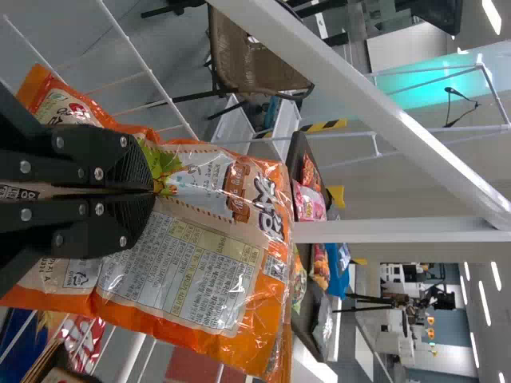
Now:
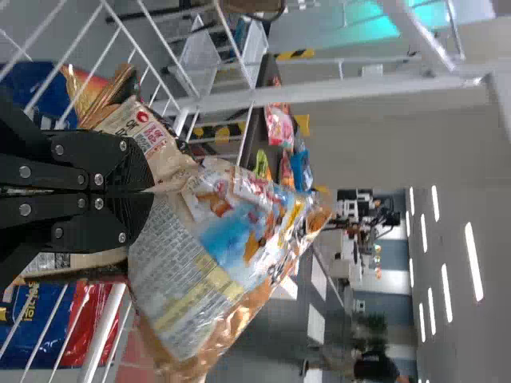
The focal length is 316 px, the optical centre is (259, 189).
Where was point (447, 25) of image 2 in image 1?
[486, 92]
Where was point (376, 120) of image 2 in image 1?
[417, 192]
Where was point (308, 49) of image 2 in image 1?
[340, 119]
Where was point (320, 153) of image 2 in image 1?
hidden
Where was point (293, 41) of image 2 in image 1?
[324, 112]
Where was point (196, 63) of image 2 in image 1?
[228, 138]
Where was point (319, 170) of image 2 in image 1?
[357, 241]
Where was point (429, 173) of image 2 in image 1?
[485, 246]
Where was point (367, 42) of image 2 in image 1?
hidden
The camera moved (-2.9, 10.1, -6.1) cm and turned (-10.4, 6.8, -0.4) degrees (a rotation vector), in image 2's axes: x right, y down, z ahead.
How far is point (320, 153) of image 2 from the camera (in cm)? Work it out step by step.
Match in image 1: hidden, so can't triangulate
Depth by eye ≈ 206.5 cm
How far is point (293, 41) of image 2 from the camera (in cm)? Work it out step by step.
Match in image 1: (324, 112)
Lens distortion: small
With the camera's turn undone = (324, 112) rotated by (10.4, -6.8, 0.4) degrees = (289, 50)
Shift in y = 50 − 41 = 9 px, too small to triangulate
Depth by eye ≈ 225.5 cm
